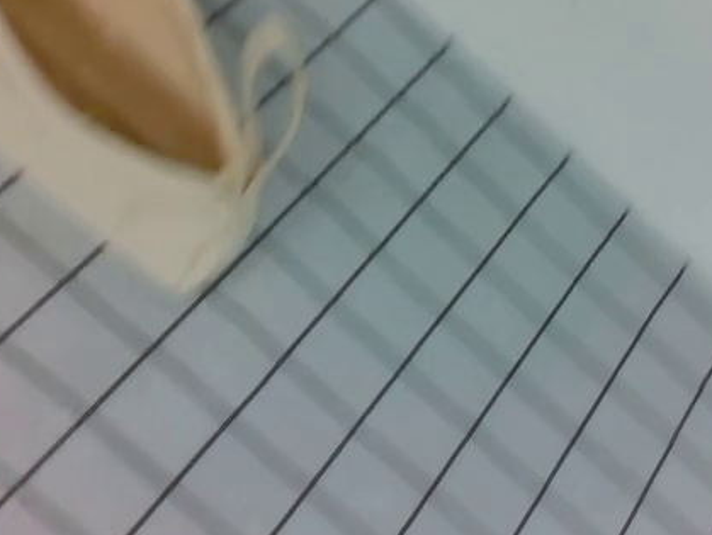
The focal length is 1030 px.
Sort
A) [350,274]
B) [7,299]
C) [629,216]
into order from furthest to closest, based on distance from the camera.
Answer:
1. [629,216]
2. [350,274]
3. [7,299]

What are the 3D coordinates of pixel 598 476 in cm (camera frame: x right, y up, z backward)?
(12.9, -11.1, -54.7)

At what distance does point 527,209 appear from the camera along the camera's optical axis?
583mm

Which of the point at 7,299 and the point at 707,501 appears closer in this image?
the point at 7,299

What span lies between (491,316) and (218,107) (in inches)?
7.29

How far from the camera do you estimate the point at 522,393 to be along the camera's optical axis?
1.791 ft

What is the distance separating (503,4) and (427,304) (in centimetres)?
16.9

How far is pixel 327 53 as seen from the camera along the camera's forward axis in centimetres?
56.4

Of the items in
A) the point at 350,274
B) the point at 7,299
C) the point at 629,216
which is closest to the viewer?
the point at 7,299

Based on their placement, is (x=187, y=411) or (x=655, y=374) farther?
(x=655, y=374)

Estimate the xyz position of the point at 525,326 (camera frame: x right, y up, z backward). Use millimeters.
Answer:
(93, -33, -559)

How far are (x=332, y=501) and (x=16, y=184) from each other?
8.07 inches

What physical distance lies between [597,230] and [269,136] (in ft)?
0.661

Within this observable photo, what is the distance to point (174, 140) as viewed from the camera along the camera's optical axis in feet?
1.634

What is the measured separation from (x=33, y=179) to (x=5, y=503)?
14.2 centimetres

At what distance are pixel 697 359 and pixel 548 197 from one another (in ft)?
0.422

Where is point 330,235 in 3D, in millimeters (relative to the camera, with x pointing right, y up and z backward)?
(-13, 17, -532)

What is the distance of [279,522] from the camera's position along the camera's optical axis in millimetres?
477

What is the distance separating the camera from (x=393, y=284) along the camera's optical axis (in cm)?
53.7

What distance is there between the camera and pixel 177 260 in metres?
0.471

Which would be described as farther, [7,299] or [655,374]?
[655,374]

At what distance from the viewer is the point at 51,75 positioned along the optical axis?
49.2 centimetres

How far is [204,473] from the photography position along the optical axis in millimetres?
471
